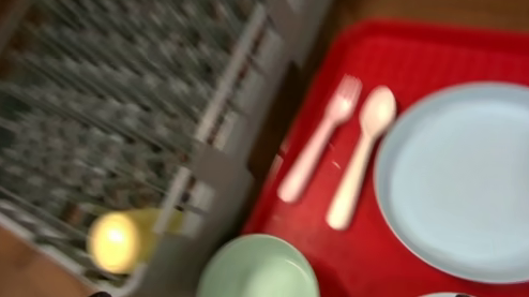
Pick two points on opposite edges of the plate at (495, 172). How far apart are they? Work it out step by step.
Physical size: about 18.4 cm
Edge pixels: (495, 83), (495, 282)
Size in the image = 282 - 83 = 199 px
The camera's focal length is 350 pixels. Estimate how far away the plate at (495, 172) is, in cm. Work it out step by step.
Depth = focal length * physical size / size in the image = 350 * 18.4 / 199 = 32.4 cm
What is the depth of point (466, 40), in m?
0.367
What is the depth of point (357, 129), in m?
0.385
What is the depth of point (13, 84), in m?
0.569
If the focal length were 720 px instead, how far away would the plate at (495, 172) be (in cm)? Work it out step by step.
Depth = focal length * physical size / size in the image = 720 * 18.4 / 199 = 66.6 cm
